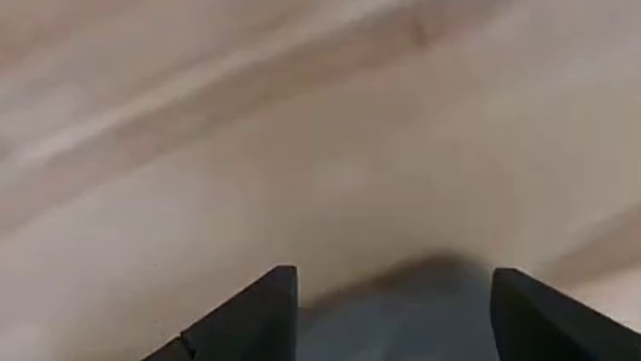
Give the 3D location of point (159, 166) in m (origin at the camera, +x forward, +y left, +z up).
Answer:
(0.168, 0.049, 0.004)

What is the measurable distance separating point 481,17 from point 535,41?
0.020m

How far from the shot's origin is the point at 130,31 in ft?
0.517

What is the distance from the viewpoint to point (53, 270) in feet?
0.568

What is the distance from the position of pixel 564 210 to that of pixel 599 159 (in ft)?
0.068

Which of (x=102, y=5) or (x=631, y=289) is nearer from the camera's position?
(x=102, y=5)

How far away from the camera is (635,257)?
0.636ft

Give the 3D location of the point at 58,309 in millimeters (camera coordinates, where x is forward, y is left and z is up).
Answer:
(177, 84, -41)

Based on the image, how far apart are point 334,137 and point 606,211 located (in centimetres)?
10.1

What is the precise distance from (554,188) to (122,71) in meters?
0.143

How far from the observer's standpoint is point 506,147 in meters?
0.178

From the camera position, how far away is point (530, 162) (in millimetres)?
180

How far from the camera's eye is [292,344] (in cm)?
9.5

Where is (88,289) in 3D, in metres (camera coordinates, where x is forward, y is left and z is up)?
(0.176, 0.074, -0.035)

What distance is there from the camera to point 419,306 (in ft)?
0.623

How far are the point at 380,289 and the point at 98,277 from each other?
0.302ft

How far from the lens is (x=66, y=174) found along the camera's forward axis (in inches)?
6.53

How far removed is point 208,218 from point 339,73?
0.200 feet

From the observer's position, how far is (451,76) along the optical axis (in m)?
0.170
